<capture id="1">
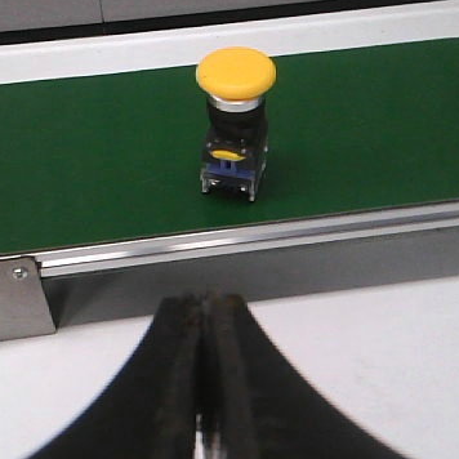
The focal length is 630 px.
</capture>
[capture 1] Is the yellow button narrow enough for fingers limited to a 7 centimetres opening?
yes

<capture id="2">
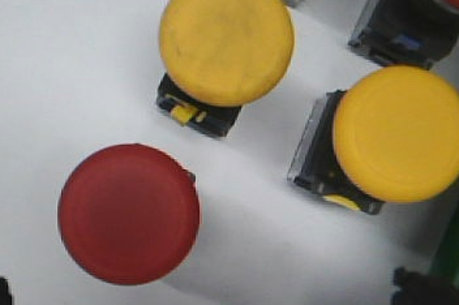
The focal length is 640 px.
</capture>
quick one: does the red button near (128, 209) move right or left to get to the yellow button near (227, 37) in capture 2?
right

